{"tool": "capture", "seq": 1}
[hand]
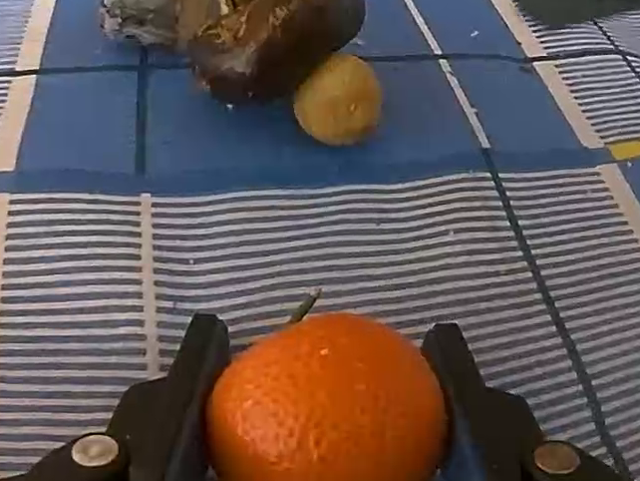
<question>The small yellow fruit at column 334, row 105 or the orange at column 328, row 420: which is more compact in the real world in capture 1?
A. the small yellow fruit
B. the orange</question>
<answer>A.</answer>
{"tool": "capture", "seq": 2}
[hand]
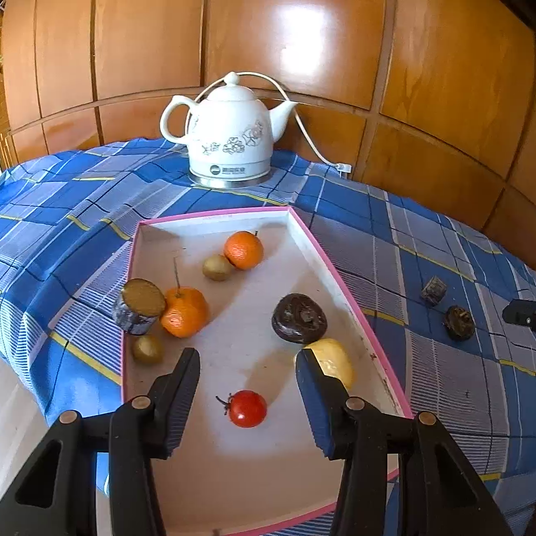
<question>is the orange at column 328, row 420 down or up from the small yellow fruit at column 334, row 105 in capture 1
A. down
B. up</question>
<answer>A.</answer>
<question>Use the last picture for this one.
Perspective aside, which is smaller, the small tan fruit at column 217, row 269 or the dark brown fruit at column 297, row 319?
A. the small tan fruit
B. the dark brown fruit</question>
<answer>A.</answer>
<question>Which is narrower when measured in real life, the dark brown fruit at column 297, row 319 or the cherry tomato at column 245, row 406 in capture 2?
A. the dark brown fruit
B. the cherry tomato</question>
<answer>B.</answer>
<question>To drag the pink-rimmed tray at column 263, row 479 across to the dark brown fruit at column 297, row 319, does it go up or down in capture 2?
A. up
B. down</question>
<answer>A.</answer>
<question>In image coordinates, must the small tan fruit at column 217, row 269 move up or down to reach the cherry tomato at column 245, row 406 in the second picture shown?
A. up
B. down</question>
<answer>B.</answer>
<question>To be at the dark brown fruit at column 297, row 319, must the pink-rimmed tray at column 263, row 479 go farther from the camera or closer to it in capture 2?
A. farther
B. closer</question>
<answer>A.</answer>
